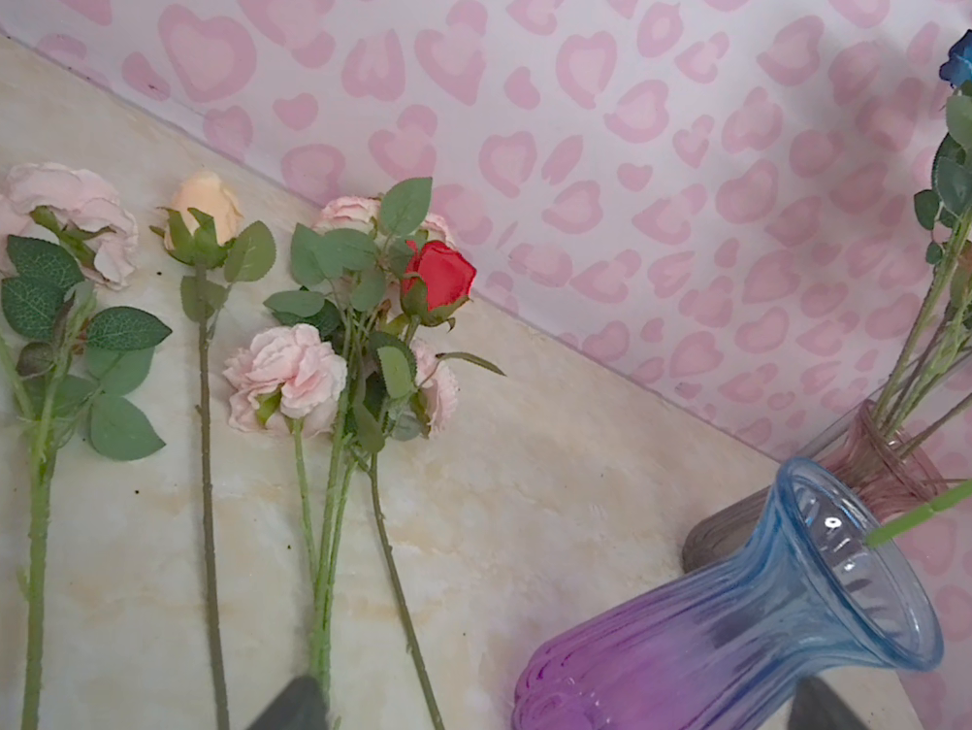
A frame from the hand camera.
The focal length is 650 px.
Scanning the gripper left-to-right across the camera view, does it line up with the vase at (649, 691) before or after crossing where it is now?
After
Which image direction, left or right, takes a centred tool toward the vase?
Right
